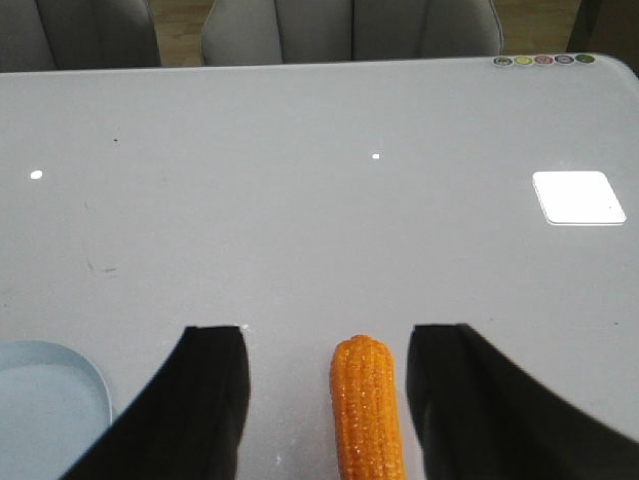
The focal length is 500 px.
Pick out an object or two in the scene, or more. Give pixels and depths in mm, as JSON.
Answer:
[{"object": "corn", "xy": [369, 408], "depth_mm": 334}, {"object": "plate", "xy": [41, 404], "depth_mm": 392}]

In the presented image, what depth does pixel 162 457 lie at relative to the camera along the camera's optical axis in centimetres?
7.5

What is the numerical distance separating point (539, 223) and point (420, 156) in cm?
15.2

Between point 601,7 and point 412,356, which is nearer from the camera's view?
point 412,356

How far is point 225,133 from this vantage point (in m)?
0.637

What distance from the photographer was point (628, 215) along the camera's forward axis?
50.3 cm

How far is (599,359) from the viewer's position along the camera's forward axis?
39.8cm

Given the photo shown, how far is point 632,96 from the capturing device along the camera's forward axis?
2.133 feet

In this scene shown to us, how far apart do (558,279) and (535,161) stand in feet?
0.555

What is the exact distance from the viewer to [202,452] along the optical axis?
0.249 ft

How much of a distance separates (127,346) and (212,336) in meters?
0.354

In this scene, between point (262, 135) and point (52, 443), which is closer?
point (52, 443)

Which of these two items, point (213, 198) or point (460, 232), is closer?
point (460, 232)

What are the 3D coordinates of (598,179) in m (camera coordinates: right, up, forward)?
(0.295, 0.064, 0.542)

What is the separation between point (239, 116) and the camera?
662 mm

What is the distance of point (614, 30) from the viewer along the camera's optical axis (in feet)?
4.485

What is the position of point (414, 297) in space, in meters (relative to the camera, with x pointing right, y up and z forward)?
(0.083, -0.050, 0.446)
